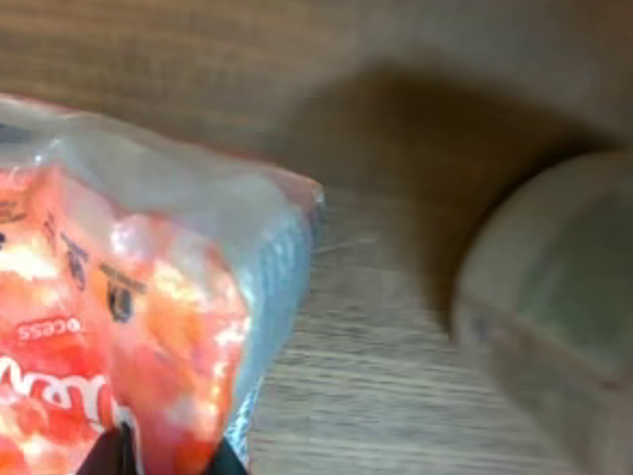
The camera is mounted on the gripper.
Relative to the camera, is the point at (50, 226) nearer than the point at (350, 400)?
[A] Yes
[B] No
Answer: A
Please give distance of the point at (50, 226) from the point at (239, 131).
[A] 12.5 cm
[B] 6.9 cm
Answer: B
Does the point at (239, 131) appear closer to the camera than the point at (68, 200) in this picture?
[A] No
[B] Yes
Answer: A
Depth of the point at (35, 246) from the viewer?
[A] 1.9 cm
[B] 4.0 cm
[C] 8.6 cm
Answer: C
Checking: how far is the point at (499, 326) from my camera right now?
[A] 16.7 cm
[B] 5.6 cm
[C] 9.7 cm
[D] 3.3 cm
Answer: A
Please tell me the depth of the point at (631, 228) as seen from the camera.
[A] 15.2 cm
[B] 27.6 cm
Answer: A
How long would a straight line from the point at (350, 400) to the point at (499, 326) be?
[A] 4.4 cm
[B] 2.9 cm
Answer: A
